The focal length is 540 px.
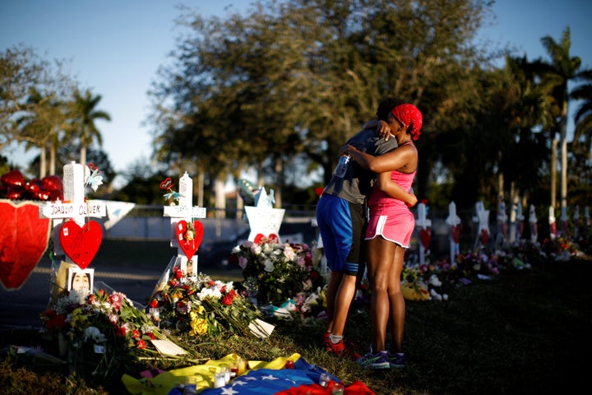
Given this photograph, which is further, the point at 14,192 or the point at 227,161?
the point at 227,161

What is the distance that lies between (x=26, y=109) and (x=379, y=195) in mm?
22003

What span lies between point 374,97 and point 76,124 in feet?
69.5

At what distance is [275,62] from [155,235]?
1163 centimetres

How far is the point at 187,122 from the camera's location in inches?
948

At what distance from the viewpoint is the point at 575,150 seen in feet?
136

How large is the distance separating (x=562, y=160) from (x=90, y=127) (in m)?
33.8

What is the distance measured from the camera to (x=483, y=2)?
20922 mm

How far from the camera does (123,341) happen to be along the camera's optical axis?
3.60 metres

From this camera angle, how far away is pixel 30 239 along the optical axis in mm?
5945

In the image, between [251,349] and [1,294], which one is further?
[1,294]

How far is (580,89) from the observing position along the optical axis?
31.8 metres

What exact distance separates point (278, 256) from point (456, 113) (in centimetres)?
1832

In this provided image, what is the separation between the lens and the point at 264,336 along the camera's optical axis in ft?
14.9

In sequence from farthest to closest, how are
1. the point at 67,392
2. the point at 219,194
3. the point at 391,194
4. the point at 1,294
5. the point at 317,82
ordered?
the point at 219,194
the point at 317,82
the point at 1,294
the point at 391,194
the point at 67,392

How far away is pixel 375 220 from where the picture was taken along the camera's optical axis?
4.00 metres

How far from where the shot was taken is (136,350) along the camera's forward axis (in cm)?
362

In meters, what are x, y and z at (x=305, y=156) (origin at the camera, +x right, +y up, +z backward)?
(0.62, 2.67, -35.75)

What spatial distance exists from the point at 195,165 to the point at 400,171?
24200mm

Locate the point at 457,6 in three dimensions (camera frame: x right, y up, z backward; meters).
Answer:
(6.04, 7.12, -20.36)

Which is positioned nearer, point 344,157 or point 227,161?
point 344,157

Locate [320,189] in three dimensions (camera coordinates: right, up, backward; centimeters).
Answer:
(26, 8, -589)

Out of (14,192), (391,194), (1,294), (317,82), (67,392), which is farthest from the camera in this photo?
(317,82)
